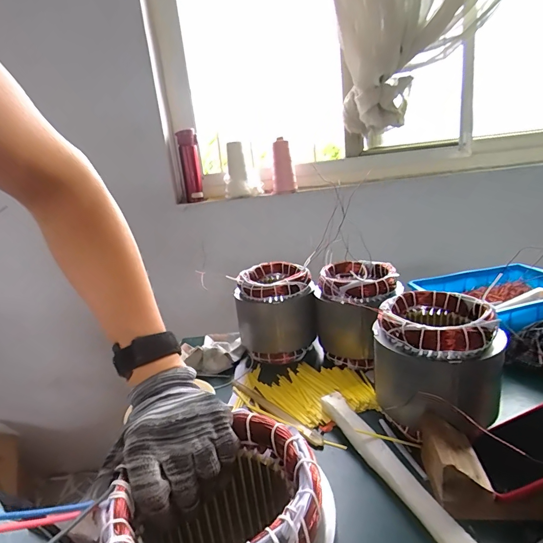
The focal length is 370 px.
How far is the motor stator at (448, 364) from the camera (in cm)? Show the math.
Edges: (467, 295), (468, 437)
Actual span ≈ 19.0 cm
Span in pixels = √((468 − 467)² + (437 − 295)²) = 142 px
Depth = focal length × actual span ÷ span in pixels = 370 × 19.0 ÷ 142 = 49.5 cm
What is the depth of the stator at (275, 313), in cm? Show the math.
Edges: (277, 261), (277, 364)
Actual span ≈ 20.6 cm
Span in pixels = 364 − 261 = 103 px
Depth = focal length × actual span ÷ span in pixels = 370 × 20.6 ÷ 103 = 74.0 cm
